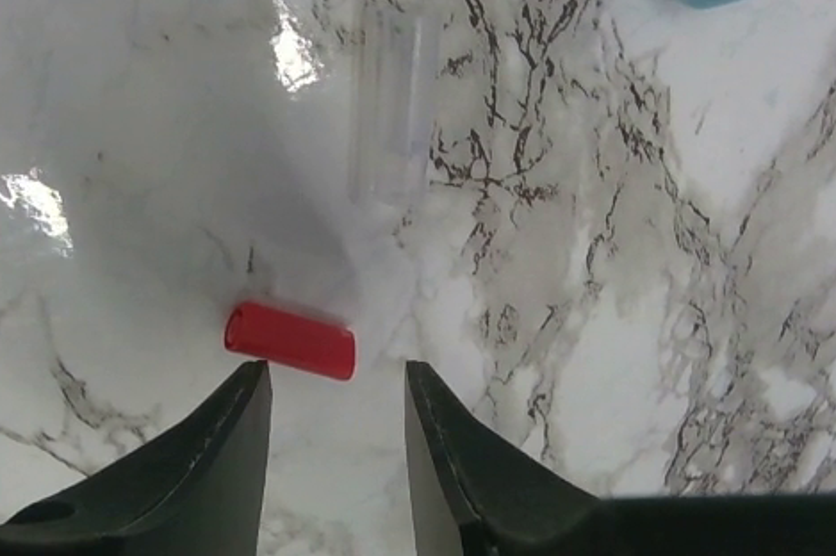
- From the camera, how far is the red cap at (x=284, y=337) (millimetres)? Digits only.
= 163
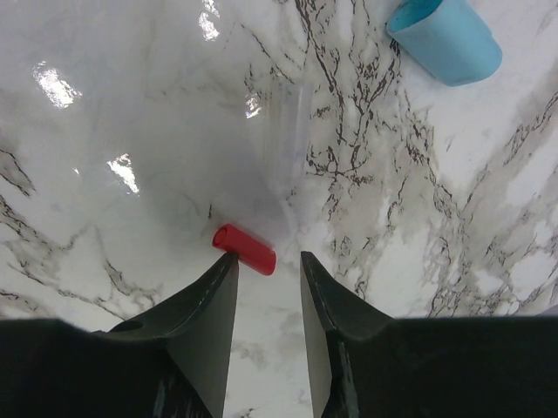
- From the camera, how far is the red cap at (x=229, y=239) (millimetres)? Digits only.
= 150
